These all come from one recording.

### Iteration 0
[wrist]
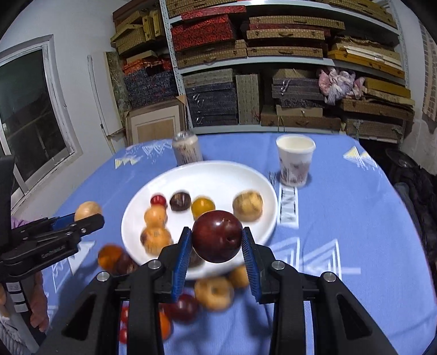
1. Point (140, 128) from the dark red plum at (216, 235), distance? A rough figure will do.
1540 mm

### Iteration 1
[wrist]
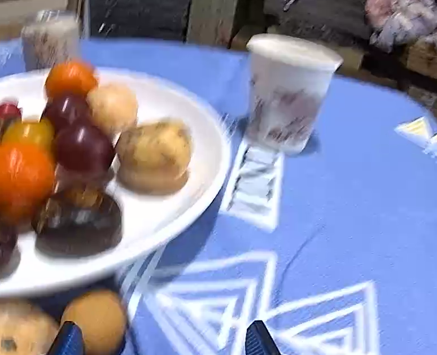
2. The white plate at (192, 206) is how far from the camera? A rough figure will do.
162 mm
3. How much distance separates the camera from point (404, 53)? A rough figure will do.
1008 mm
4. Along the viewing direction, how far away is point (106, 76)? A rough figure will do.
300 mm
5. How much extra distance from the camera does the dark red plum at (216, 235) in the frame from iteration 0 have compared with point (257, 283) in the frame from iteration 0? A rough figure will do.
48 mm
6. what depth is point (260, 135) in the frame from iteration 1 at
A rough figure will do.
287 mm
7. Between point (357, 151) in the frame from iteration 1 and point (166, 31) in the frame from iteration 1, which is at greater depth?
point (166, 31) in the frame from iteration 1
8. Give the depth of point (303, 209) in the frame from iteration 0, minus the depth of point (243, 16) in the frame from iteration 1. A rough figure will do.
-997 mm
